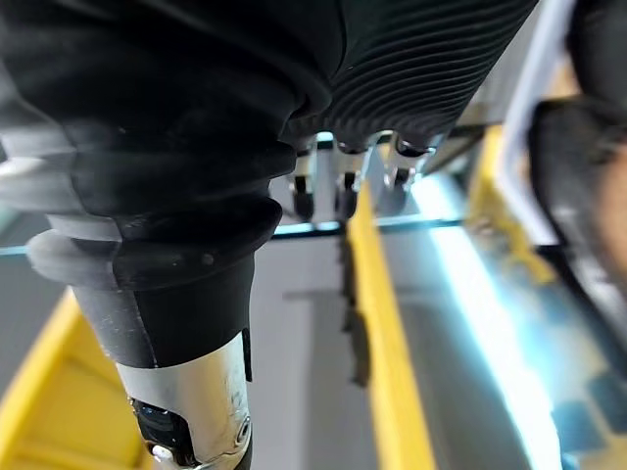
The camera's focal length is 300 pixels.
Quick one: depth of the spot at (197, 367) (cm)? around 6.3 centimetres
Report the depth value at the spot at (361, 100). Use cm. around 8.2 centimetres
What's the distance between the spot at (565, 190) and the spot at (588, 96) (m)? around 0.088 metres
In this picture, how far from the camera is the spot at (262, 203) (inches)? around 2.6 inches
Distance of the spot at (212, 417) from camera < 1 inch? nope
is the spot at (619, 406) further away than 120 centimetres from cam nope
